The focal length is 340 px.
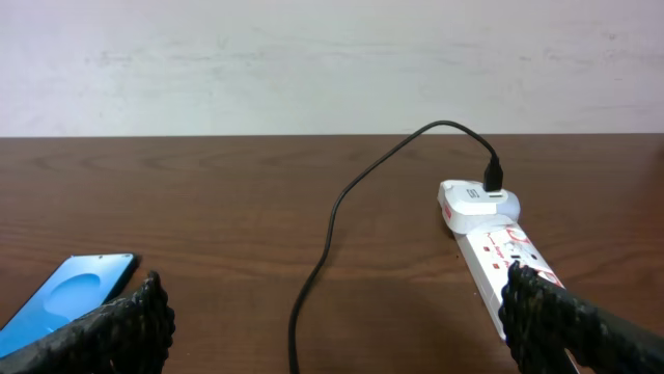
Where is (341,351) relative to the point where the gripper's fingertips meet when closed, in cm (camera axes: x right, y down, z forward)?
(1.0, 9.3, 16.4)

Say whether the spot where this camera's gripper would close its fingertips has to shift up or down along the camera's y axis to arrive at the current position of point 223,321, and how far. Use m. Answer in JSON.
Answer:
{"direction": "down", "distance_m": 0.081}

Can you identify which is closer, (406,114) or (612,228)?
(612,228)

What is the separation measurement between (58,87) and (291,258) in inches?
22.42

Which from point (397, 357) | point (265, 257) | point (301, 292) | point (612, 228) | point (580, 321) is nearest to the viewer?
point (580, 321)

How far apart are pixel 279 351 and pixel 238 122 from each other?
452 millimetres

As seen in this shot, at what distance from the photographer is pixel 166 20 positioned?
0.534 metres

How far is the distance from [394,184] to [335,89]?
21.6 cm

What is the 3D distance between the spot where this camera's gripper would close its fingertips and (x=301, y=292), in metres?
0.223

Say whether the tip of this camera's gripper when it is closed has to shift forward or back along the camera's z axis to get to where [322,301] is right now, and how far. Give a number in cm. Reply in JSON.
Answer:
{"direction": "forward", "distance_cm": 20.5}

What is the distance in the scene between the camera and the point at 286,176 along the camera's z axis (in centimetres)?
49.3

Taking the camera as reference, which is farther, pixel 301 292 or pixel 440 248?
pixel 440 248

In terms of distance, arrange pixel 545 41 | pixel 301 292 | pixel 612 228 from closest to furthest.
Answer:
1. pixel 301 292
2. pixel 612 228
3. pixel 545 41

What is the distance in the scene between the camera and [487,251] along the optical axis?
30.9 cm

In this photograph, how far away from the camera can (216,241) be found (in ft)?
1.226

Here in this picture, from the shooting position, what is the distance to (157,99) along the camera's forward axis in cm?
60.2

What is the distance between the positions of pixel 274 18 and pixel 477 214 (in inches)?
16.65

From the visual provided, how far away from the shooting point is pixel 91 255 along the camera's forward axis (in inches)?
14.17

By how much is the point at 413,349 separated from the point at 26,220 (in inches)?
18.92

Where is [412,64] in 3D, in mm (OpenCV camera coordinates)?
(138, -199, 555)

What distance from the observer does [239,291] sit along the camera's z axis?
1.023 feet

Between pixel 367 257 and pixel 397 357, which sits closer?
pixel 397 357

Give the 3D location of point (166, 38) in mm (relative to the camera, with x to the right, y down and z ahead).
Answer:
(-266, -240, 548)

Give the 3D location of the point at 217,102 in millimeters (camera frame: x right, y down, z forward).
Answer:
(-199, -148, 599)

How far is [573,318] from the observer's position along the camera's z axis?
0.069 m

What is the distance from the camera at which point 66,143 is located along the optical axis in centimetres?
62.2

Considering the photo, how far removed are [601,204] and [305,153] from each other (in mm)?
410
